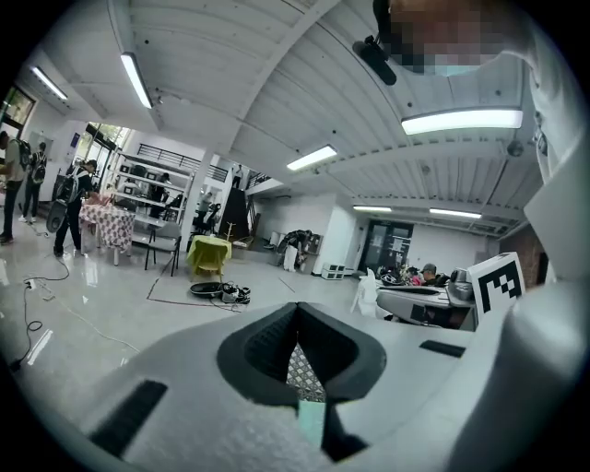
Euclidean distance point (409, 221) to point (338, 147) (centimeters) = 386.8
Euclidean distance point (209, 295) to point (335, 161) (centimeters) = 334.1
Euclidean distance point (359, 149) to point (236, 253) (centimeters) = 379.9
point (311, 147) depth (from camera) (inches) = 98.7
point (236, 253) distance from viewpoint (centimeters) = 372.7
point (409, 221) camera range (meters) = 4.051
